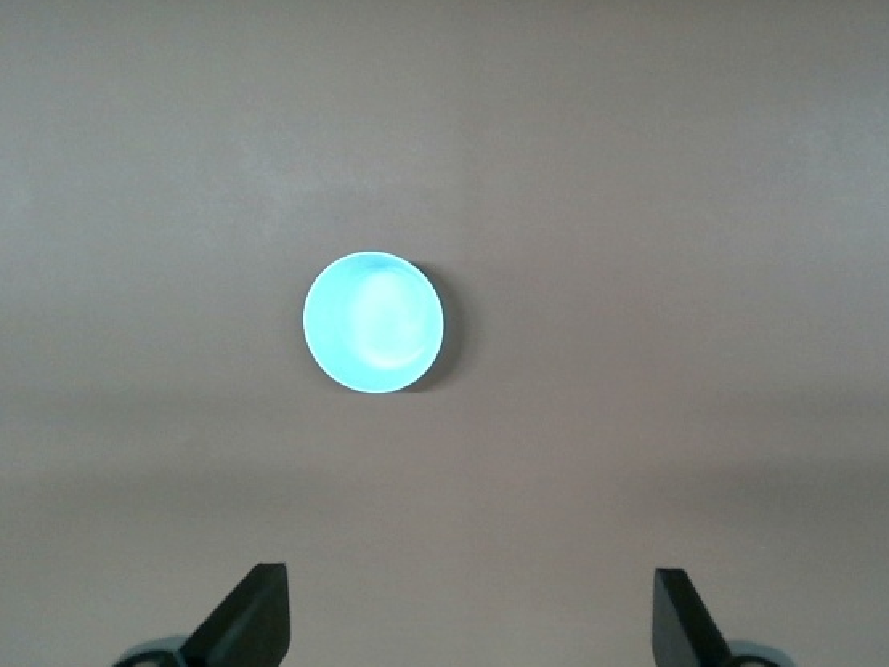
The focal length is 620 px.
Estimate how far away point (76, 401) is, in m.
0.59
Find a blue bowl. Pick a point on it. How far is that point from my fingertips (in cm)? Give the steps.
Where the fingertips would meet: at (476, 582), depth ~ 16.4 cm
Blue bowl: at (374, 323), depth ~ 56.0 cm
Ahead = object depth - fingertip depth = 56.0 - 16.4 = 39.6 cm
Right of the fingertips ~ -11.8 cm
Down from the fingertips ~ -9.0 cm
Distance = sqrt(ahead**2 + right**2 + down**2) = sqrt(39.6**2 + (-11.8)**2 + (-9.0)**2) = 42.3 cm
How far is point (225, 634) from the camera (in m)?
0.12
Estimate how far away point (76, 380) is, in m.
0.59
